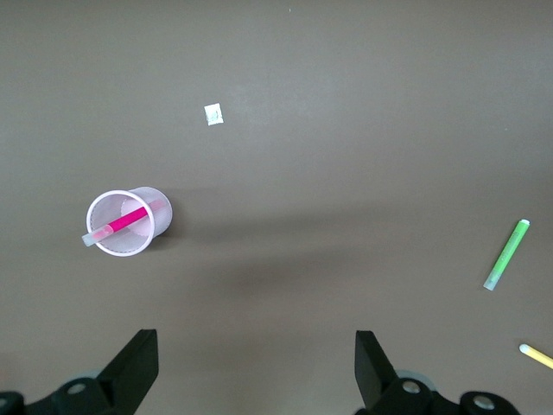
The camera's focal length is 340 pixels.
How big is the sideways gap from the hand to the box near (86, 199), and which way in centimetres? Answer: can't see any box
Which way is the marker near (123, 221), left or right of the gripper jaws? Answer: left
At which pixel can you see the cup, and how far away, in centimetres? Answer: (156, 226), 47.2 centimeters
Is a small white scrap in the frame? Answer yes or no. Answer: yes
